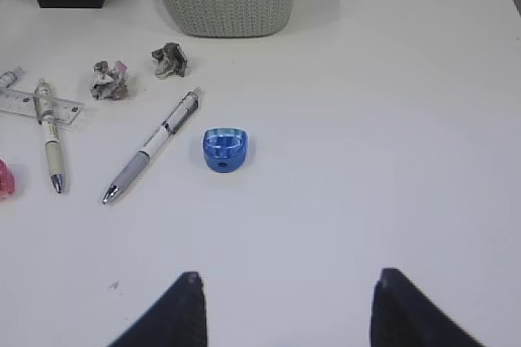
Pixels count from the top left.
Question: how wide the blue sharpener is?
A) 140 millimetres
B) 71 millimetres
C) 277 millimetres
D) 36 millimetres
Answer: D)

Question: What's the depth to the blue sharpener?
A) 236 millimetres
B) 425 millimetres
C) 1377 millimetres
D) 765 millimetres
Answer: B)

